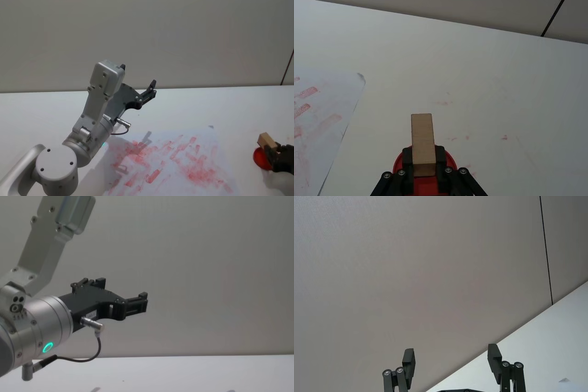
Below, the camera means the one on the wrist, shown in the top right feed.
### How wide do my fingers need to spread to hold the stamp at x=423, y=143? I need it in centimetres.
1.7 centimetres.

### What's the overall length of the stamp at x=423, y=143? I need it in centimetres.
4.8 centimetres.

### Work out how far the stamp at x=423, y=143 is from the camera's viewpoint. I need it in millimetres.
162 millimetres.

